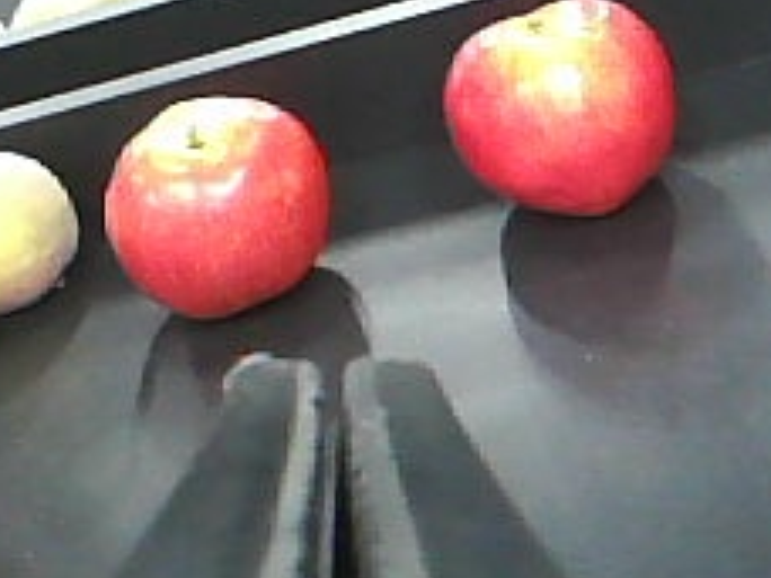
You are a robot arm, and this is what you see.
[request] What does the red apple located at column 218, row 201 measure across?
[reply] 3.8 inches
